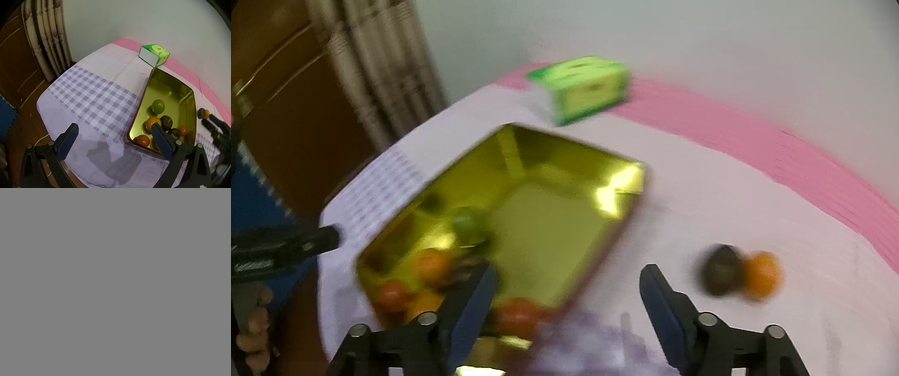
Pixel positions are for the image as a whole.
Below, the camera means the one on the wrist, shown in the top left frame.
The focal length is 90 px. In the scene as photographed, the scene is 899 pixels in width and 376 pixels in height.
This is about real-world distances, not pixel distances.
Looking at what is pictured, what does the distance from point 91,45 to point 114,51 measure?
0.442 m

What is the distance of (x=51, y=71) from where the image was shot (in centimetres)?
80.4

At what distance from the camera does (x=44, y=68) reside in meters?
0.687

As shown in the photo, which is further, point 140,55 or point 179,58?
point 179,58

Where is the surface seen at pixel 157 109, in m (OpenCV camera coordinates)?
(0.104, 0.029, 0.201)

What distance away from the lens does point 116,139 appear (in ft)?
0.592

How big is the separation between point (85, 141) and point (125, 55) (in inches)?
13.91

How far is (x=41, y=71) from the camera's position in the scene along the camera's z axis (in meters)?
0.693

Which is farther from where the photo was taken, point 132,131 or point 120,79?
point 120,79

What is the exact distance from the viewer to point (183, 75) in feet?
1.137

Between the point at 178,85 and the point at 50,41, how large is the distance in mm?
1053

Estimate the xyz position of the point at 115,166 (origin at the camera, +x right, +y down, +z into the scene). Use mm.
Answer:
(0, 144, 147)

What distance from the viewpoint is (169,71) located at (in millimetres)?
340

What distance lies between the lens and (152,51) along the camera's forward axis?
298mm

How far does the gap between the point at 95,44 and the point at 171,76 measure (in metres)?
0.665

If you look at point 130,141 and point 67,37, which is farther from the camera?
point 67,37

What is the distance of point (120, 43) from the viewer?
437 millimetres
